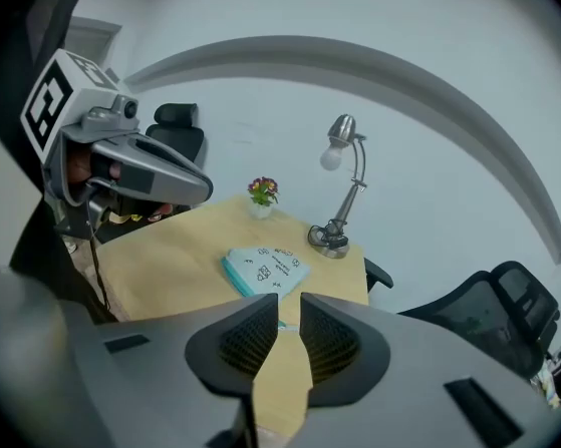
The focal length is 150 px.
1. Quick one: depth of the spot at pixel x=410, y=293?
29.0 in
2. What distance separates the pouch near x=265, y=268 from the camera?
11.4 in
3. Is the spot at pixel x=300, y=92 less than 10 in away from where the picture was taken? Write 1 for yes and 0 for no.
0
